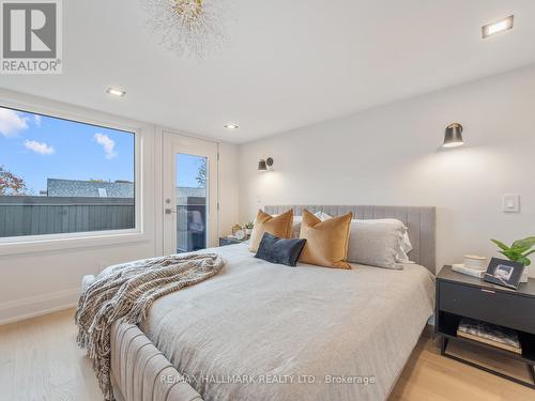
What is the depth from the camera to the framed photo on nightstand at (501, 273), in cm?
167.5
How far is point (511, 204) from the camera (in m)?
1.904
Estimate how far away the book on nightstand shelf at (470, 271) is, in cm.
188.2
